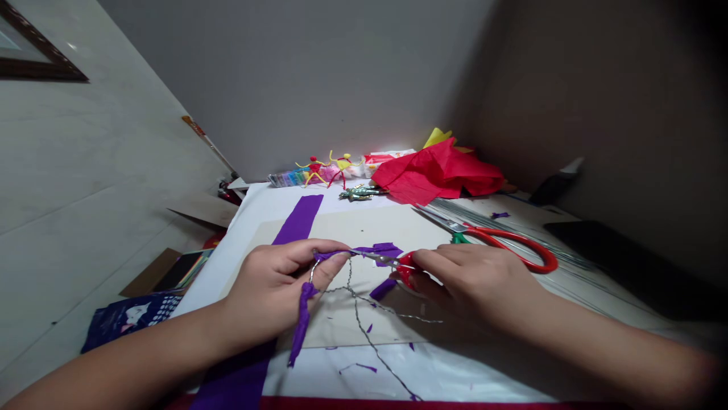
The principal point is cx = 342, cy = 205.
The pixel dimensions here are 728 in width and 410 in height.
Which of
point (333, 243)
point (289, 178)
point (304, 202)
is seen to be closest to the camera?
point (333, 243)

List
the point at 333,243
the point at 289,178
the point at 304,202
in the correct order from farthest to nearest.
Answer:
1. the point at 289,178
2. the point at 304,202
3. the point at 333,243

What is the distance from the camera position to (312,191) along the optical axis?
1.767 ft

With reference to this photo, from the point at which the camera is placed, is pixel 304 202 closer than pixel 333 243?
No

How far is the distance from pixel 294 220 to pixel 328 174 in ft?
0.795

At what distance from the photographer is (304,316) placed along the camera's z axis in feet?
0.352

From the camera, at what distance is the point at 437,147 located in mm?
424

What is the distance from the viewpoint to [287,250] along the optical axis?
0.440ft

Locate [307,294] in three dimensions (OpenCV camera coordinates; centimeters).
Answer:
(-2.3, 7.8, 11.7)

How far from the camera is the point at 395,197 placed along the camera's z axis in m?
0.421

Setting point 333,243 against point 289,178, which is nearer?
point 333,243

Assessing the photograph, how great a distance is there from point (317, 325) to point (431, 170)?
0.449 metres

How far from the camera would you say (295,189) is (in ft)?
1.868

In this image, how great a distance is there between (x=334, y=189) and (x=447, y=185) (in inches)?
11.69

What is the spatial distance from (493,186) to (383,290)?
1.092ft

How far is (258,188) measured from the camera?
0.624 meters

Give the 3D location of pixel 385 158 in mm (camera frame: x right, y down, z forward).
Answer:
(126, -183, 517)

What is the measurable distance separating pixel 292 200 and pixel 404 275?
40.2cm

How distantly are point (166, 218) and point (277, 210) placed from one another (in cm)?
122.0

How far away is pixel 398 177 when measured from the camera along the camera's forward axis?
45.1cm

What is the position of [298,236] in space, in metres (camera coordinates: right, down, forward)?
(-0.088, 0.084, 0.358)

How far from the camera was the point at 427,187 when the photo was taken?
431 mm
